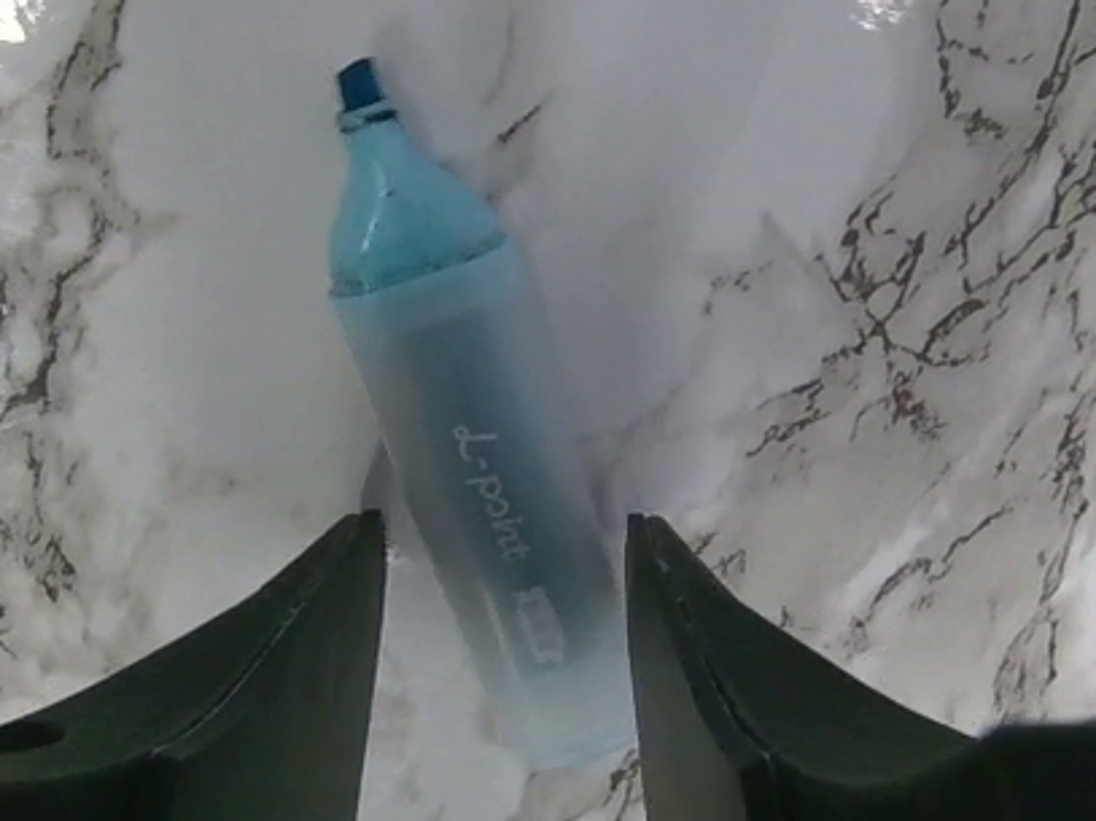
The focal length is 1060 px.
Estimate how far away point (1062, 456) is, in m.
0.162
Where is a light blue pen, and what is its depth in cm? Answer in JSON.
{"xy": [437, 305], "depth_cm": 12.9}
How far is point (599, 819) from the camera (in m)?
0.178
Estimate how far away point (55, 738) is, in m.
0.073
